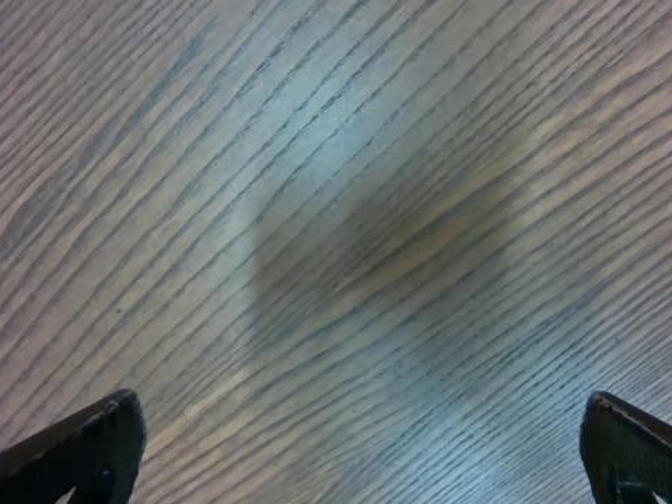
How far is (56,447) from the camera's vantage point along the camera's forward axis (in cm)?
7.1

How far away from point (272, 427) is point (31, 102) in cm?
17.9

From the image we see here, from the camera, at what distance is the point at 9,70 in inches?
7.81

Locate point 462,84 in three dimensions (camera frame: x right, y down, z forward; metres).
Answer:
(0.052, -0.069, 0.183)

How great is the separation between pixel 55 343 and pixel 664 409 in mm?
286

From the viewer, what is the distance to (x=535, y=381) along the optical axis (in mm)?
204

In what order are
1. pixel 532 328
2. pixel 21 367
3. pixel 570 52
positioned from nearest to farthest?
pixel 570 52
pixel 532 328
pixel 21 367

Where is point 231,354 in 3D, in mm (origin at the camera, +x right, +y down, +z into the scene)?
(-48, 47, 213)

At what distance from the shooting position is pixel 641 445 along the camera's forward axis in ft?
0.237

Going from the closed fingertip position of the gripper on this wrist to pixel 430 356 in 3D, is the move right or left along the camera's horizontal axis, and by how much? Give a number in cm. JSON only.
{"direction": "right", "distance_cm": 3.8}

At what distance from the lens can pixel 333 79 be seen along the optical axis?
18.7cm

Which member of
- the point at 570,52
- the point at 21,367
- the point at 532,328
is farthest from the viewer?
the point at 21,367

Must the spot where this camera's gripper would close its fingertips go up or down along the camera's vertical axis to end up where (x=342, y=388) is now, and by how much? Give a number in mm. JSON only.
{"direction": "down", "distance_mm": 29}

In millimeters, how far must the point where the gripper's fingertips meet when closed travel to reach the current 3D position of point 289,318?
115

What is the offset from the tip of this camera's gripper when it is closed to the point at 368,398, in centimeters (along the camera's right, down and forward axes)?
(1.1, 3.4, 11.7)

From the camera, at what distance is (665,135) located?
0.591 ft

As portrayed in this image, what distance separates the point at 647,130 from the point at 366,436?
0.599 feet

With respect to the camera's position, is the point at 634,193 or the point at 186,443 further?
the point at 186,443

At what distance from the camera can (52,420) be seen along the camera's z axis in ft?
0.742

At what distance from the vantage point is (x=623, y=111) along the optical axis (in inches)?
7.08

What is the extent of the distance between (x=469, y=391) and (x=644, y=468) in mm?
138

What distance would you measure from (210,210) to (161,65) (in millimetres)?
63

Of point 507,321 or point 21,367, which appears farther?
point 21,367

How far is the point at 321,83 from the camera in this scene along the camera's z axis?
18.8cm

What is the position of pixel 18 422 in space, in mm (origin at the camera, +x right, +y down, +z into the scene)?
(-154, 83, 228)

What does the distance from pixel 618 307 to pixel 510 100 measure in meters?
0.103

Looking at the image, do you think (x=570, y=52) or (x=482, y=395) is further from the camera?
(x=482, y=395)
